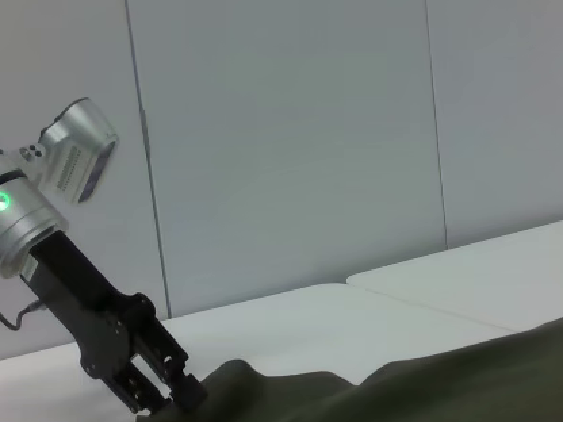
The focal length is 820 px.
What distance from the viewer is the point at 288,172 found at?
0.953 m

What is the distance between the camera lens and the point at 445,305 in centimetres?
83.7

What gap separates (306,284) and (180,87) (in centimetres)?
28.4

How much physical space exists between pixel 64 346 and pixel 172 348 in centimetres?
30.4

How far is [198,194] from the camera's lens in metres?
0.899

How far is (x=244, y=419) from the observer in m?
0.581

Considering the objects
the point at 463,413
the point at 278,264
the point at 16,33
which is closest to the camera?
the point at 463,413

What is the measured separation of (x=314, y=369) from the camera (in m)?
0.691

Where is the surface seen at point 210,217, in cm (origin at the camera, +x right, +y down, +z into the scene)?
(-7.9, 0.7, 91.0)

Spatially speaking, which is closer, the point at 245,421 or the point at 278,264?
the point at 245,421

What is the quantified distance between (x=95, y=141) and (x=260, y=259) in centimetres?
35.3

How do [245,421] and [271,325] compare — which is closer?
[245,421]

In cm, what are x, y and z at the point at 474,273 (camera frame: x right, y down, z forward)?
(22.0, 7.2, 94.5)

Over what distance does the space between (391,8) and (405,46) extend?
5.0 cm

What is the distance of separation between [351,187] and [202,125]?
0.213 metres

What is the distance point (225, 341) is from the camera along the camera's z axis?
0.797 m

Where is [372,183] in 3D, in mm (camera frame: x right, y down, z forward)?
(113, -34, 1015)

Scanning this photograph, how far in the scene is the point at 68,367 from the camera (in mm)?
773

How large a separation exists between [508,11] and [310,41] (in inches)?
11.89

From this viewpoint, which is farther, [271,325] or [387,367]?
[271,325]

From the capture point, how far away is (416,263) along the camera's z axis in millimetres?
1025

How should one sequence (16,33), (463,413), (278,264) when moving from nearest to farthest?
(463,413) < (16,33) < (278,264)

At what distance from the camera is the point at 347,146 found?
988 millimetres
